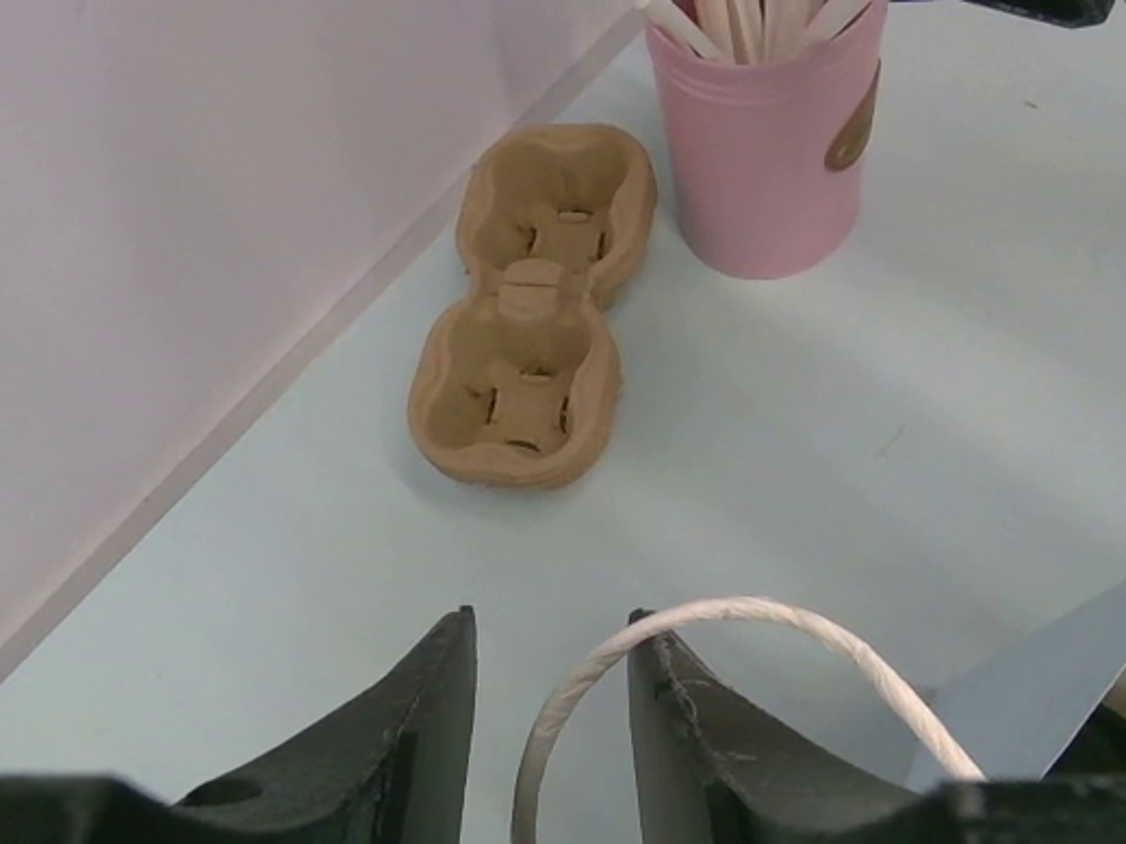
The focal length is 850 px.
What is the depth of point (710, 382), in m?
0.480
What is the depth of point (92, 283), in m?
0.443
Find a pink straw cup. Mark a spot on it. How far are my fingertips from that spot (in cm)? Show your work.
Where the fingertips would meet: pixel (548, 628), depth ≈ 14.9 cm
Pink straw cup: pixel (764, 139), depth ≈ 38.9 cm
Ahead = object depth − fingertip depth = 38.9 − 14.9 = 24.0 cm
Right of the fingertips ≈ 9.7 cm
Down from the fingertips ≈ -19.6 cm
Total distance = √(ahead² + right² + down²) = √(24.0² + 9.7² + (-19.6)²) = 32.5 cm
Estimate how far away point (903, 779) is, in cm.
39.6
